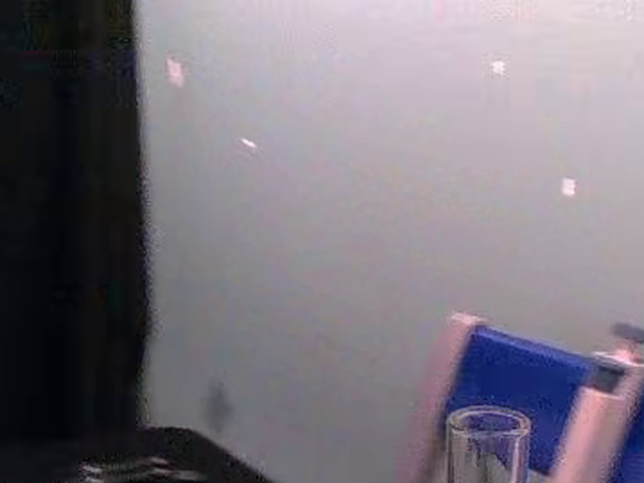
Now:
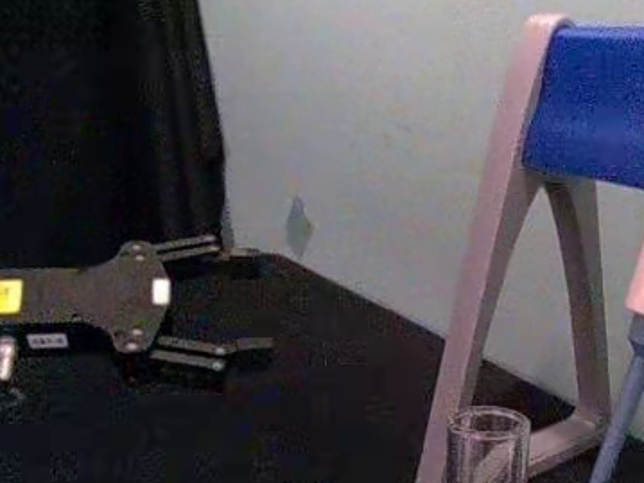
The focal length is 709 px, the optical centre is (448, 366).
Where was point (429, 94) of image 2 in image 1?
[358, 321]
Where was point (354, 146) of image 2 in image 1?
[283, 348]
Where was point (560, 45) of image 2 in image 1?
[476, 342]
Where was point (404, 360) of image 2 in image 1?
out of view
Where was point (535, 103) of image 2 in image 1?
[455, 383]
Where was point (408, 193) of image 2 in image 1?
[330, 398]
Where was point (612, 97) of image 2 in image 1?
[516, 394]
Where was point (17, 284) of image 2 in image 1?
out of view
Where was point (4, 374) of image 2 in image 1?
out of view
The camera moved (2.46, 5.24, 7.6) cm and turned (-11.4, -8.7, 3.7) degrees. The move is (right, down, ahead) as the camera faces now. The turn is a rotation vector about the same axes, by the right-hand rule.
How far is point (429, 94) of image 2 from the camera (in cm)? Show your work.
Match in image 1: (358, 321)
Lens distortion: small
Without the rotation = (358, 321) rotated by (11.4, 8.7, -3.7) degrees = (458, 179)
Disparity in y = 179 − 94 = 85 px
Pixels from centre = 179 − 366 = -187 px
Depth = (focal length × move down − pixels from centre × move ahead) / disparity = (709 × 5.24 − (-187) × 7.6) / 85 = (3715.16 − (-1421.2)) / 85 = 5136.36 / 85 = 60.4 cm
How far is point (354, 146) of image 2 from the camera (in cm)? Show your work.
Match in image 1: (283, 348)
Lens distortion: small
Without the rotation = (283, 348) rotated by (11.4, 8.7, -3.7) degrees = (386, 214)
Disparity in y = 214 − 146 = 68 px
Pixels from centre = 214 − 366 = -152 px
Depth = (focal length × move down − pixels from centre × move ahead) / disparity = (709 × 5.24 − (-152) × 7.6) / 68 = (3715.16 − (-1155.2)) / 68 = 4870.36 / 68 = 71.6 cm
